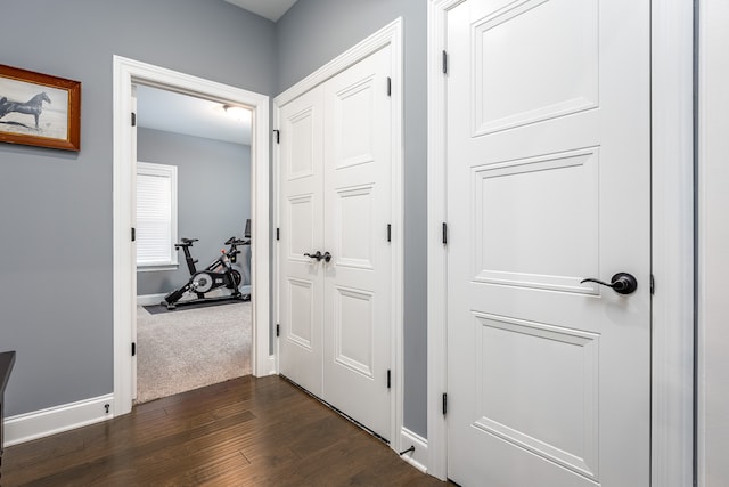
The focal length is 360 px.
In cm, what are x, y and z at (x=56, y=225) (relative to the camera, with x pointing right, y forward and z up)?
(-170, 201, 10)

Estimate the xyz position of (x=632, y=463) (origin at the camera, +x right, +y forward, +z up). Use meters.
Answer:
(0.81, 1.10, -0.66)

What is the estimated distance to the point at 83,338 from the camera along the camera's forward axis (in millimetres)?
2086

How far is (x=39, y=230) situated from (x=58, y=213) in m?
0.12

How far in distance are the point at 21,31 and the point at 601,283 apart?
9.58 feet

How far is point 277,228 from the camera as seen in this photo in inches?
110

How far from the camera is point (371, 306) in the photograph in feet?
6.55

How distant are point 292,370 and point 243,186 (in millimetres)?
4632

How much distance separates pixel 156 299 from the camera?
574 centimetres

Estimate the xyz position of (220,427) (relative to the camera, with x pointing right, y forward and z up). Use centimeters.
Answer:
(-82, 206, -104)

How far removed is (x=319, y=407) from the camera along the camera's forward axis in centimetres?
229

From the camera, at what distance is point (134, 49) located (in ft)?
7.32

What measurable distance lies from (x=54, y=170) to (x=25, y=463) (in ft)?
4.82

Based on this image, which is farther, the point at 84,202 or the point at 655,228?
the point at 84,202

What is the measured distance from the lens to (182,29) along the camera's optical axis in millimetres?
2412

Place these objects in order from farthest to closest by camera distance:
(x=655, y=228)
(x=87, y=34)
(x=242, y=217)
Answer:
1. (x=242, y=217)
2. (x=87, y=34)
3. (x=655, y=228)

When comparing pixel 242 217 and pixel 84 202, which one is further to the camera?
pixel 242 217

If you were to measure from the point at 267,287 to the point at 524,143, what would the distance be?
6.94 feet

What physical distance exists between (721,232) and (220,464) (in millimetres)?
2072

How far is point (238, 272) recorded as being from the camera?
241 inches

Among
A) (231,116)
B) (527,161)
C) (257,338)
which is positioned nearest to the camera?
(527,161)

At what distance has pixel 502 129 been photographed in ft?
4.62
